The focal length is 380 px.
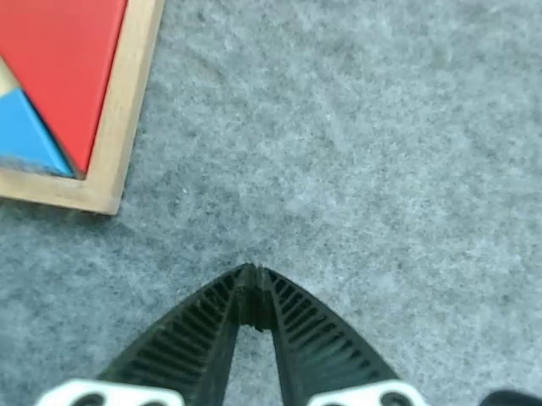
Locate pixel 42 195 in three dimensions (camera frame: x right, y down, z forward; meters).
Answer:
(-0.076, -0.002, 0.123)

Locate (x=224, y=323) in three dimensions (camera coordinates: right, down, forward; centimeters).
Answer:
(-1.4, 3.0, 9.6)

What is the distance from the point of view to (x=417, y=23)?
0.501 feet

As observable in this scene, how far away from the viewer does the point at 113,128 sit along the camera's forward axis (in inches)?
5.04

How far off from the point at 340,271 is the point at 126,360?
0.255 ft

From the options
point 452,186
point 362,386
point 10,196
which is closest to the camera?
point 362,386

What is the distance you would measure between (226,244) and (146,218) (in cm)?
2.9

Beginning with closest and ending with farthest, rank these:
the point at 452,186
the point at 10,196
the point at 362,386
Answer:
1. the point at 362,386
2. the point at 10,196
3. the point at 452,186

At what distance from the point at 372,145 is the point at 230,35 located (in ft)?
0.222

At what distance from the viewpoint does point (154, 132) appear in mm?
137

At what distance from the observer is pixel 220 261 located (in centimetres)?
13.2

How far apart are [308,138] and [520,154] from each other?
3.27 inches

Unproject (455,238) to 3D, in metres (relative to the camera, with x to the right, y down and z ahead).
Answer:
(0.064, 0.013, 0.142)

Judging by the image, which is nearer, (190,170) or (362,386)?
(362,386)

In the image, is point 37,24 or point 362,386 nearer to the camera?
point 362,386

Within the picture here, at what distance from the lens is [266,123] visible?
0.141 metres

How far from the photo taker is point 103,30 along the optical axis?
0.132 metres

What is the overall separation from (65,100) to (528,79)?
0.569ft

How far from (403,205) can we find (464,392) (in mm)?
69

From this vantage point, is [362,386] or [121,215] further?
[121,215]

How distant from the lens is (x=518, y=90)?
15.3cm

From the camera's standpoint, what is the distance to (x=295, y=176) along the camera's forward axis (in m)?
0.139

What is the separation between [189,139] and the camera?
138mm
